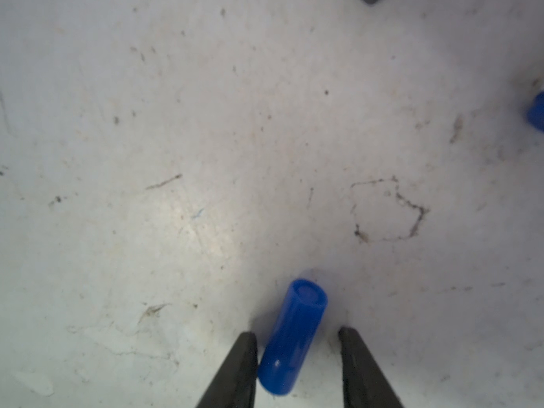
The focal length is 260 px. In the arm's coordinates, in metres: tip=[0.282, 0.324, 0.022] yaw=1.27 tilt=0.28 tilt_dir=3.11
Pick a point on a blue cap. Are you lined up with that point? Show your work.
Blue cap: pixel (300, 312)
Where the gripper would land: (291, 344)
Offset right in the image: about 0.003 m
Offset up in the image: about 0.017 m
Image right, in the arm's axes = (cos(yaw), sin(yaw)) = (cos(1.27), sin(1.27)) = (0.296, 0.955)
Image up, in the arm's axes = (-sin(yaw), cos(yaw)) = (-0.955, 0.296)
Move = offset right * image right + offset up * image up = 0.003 * (0.296, 0.955) + 0.017 * (-0.955, 0.296) = (-0.015, 0.008) m
Goal = tip + move = (0.282, 0.324) + (-0.015, 0.008) = (0.267, 0.332) m
Length of the move = sqrt((-0.015)^2 + 0.008^2) = 0.017 m
Lined up (within 0.02 m)? 0.017 < 0.02, so yes
